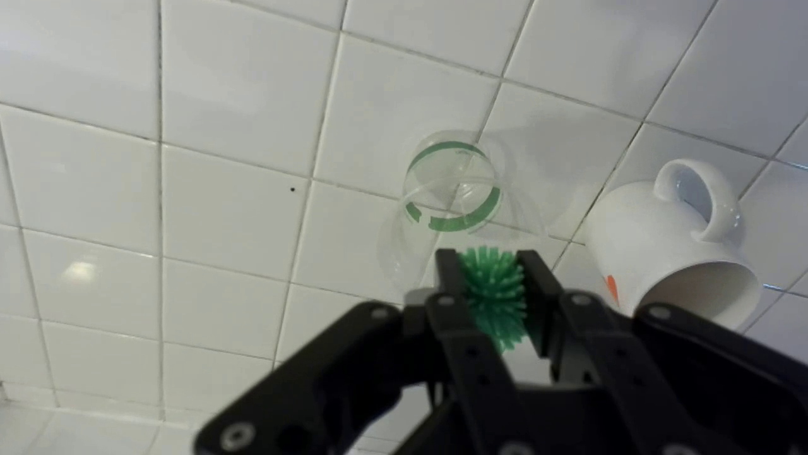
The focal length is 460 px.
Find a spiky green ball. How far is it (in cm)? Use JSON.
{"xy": [492, 270], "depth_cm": 16.4}
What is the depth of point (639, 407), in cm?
8.0
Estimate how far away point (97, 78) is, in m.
0.313
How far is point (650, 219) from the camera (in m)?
0.323
